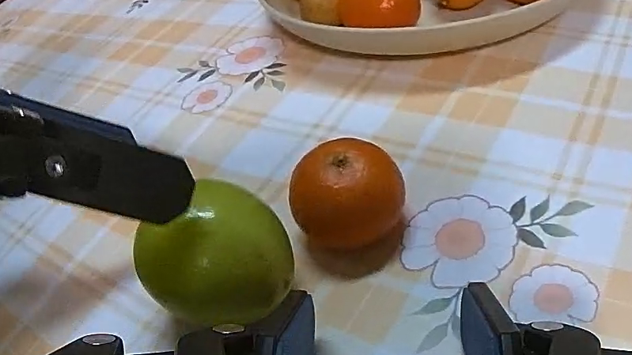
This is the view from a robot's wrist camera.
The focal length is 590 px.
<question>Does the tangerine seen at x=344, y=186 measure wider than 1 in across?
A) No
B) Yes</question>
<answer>B) Yes</answer>
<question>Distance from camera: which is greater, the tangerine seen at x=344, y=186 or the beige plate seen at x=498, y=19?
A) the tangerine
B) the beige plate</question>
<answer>B) the beige plate</answer>
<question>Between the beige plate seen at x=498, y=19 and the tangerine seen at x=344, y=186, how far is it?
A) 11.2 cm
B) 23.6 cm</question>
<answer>A) 11.2 cm</answer>
